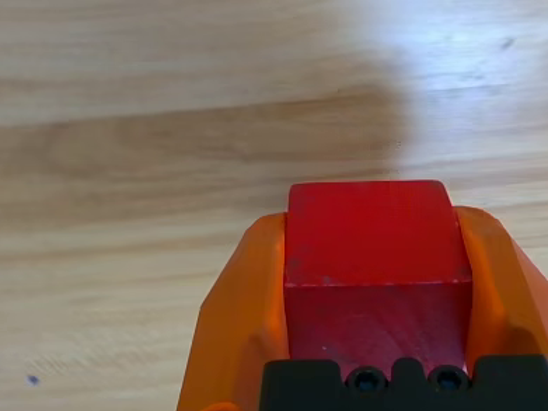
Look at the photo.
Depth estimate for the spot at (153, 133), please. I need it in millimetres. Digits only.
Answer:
176
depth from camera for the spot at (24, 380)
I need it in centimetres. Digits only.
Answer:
22.5
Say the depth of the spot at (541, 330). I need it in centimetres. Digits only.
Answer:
9.0
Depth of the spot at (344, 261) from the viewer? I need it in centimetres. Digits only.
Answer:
11.7
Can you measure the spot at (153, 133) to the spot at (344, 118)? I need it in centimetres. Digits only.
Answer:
5.9
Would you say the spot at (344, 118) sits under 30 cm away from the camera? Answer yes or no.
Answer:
yes
